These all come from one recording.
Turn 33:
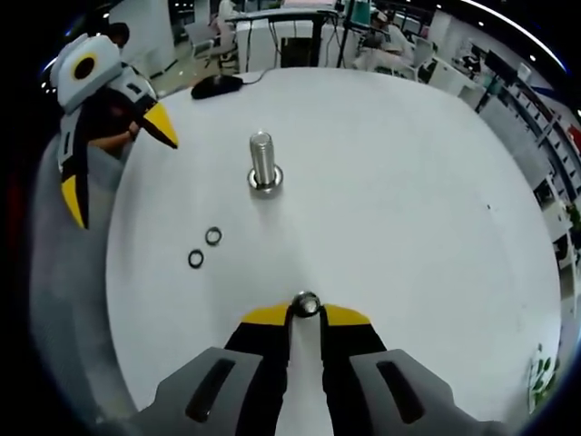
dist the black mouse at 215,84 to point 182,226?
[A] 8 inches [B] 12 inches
[B]
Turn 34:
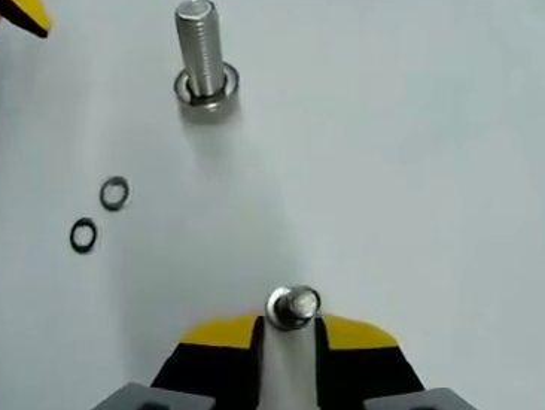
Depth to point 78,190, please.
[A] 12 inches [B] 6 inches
[B]
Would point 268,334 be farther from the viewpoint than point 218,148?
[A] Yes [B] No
[B]
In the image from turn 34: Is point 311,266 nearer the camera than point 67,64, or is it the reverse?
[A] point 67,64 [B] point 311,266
[B]
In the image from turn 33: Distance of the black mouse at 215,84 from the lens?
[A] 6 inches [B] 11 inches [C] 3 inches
[B]
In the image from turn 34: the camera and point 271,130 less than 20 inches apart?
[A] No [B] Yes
[B]
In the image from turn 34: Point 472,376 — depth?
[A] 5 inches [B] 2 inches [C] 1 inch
[A]
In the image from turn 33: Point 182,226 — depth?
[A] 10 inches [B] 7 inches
[B]
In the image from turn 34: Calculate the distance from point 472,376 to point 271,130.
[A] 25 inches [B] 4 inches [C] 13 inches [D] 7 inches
[D]
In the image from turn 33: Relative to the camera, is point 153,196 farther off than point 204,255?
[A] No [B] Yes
[B]
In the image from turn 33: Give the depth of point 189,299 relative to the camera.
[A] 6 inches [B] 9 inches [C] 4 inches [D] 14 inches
[A]
